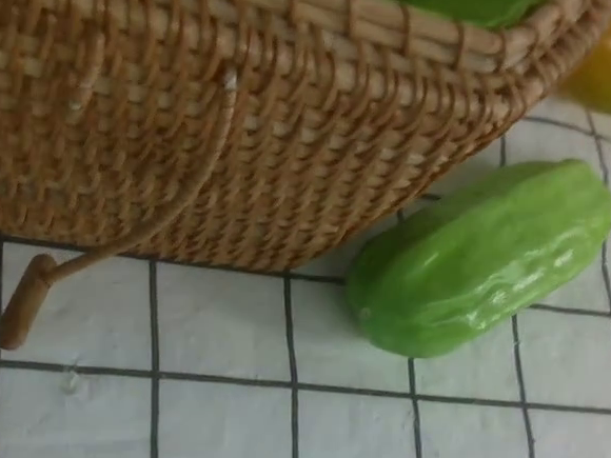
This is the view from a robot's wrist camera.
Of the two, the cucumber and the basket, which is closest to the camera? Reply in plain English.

The basket, it seems.

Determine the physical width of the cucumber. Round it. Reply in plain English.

The cucumber: about 2 inches.

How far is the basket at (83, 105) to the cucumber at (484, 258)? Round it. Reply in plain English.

Close to 6 inches.

